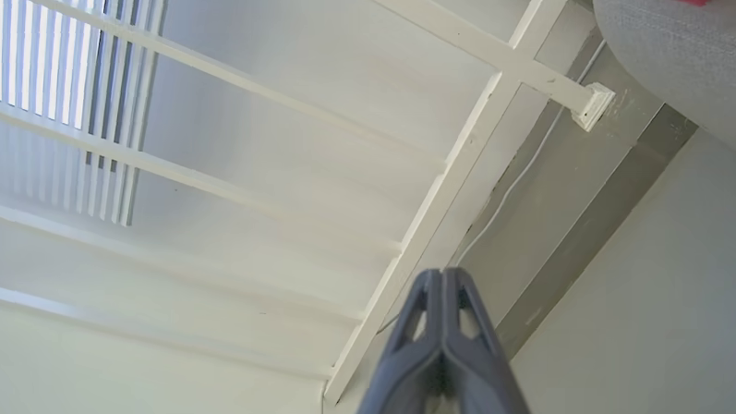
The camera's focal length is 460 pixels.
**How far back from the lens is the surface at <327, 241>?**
Around 114.2cm

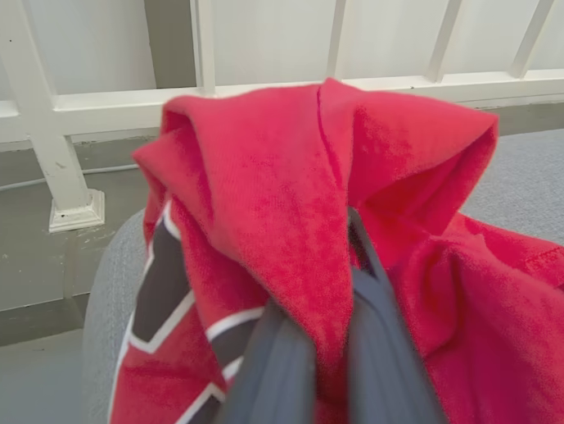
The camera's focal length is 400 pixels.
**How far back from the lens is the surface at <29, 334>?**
Around 52.6cm

